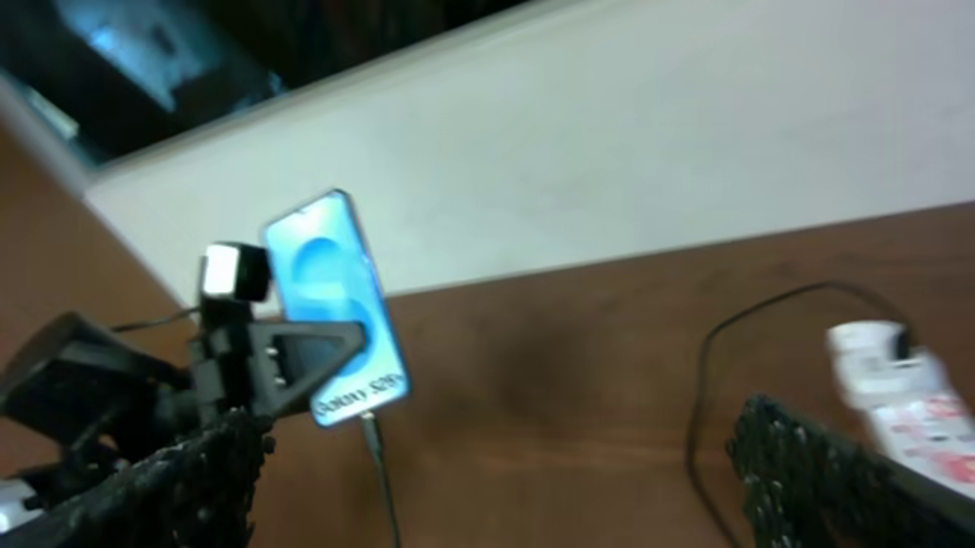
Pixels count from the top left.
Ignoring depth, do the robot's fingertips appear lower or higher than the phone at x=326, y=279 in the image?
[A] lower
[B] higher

[A] lower

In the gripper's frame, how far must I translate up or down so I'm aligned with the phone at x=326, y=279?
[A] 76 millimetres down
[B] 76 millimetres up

[A] 76 millimetres down

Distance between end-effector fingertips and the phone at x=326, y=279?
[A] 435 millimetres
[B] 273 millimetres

[B] 273 millimetres

